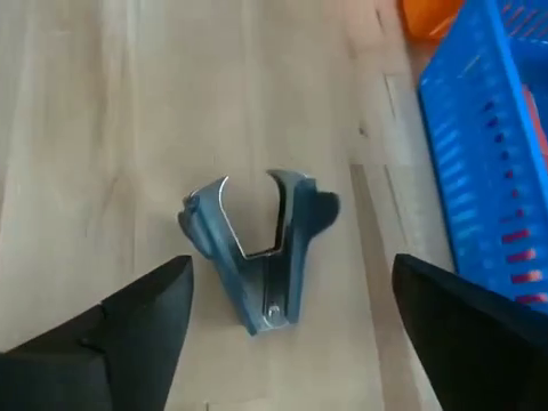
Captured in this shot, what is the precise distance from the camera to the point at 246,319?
0.126 meters

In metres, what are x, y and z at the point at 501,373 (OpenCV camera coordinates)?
(0.040, 0.030, 0.066)

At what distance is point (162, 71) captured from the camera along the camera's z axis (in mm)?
157

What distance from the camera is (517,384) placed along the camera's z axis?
63 millimetres

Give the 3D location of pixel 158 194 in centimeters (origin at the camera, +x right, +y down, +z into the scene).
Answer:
(-4.5, -0.4, 14.1)

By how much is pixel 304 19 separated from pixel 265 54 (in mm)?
32

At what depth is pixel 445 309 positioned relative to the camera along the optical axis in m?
0.081

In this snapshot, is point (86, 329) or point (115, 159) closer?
point (86, 329)

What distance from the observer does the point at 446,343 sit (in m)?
0.081

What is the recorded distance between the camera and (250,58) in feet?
0.561

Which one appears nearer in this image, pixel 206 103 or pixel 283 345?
pixel 283 345

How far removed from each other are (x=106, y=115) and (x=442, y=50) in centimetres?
14.8

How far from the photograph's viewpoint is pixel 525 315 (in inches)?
2.72

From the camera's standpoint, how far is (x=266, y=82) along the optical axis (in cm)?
16.9

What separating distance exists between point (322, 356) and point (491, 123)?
10.7 centimetres

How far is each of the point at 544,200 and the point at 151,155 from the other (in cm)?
13.7

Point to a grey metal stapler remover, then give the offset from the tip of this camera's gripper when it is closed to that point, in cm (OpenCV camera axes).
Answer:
(282, 281), offset (-0.5, 0.7, 1.8)

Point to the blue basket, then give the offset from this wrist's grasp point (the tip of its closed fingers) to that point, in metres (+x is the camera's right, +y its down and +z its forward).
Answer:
(515, 171), offset (0.075, -0.030, 0.018)

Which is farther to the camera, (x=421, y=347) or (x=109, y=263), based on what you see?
(x=109, y=263)
